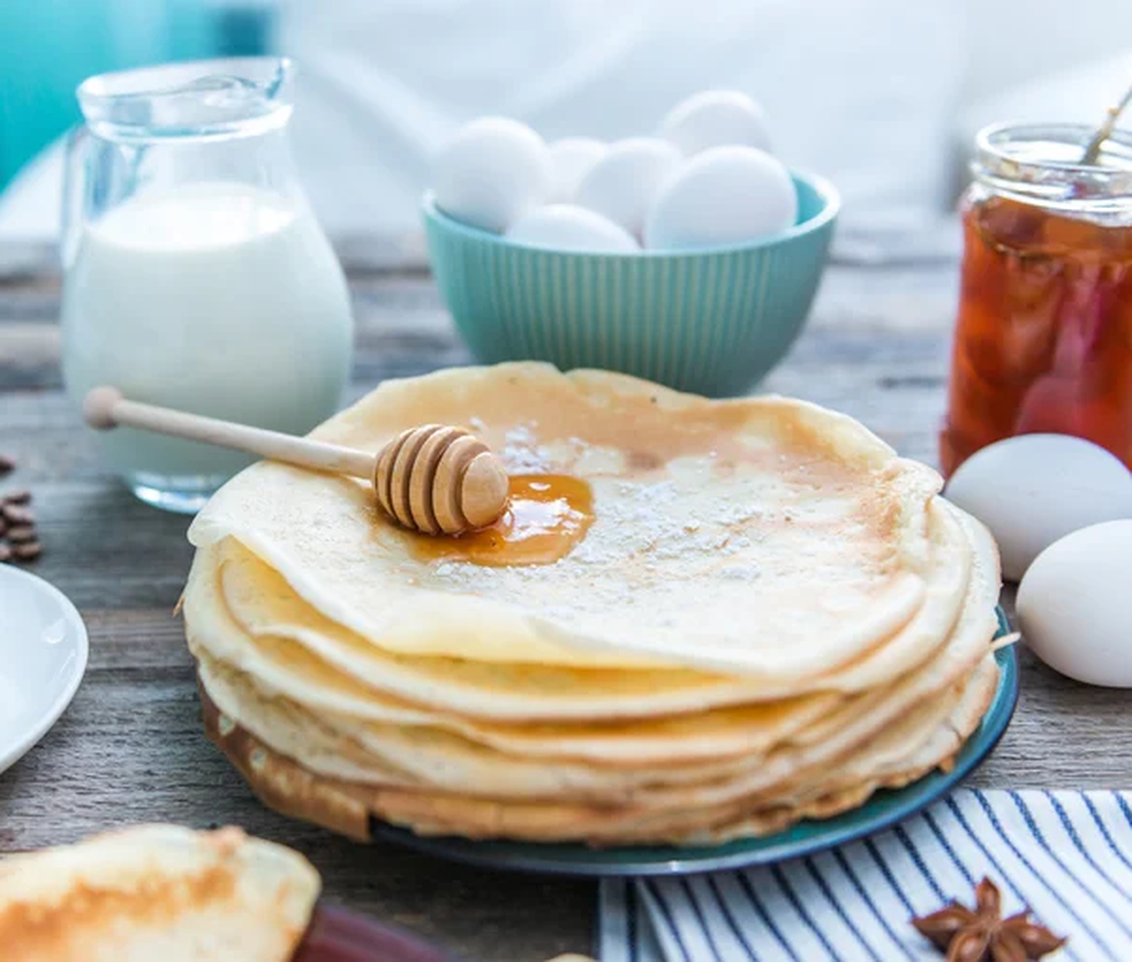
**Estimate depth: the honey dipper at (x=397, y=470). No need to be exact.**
approximately 57 centimeters

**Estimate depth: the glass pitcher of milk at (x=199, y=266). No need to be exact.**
approximately 64 centimeters

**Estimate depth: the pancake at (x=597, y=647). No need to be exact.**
approximately 49 centimeters

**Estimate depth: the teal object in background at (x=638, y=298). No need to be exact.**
approximately 67 centimeters

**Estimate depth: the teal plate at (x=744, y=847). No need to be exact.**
approximately 48 centimeters

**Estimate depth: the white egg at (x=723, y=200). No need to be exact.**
approximately 66 centimeters

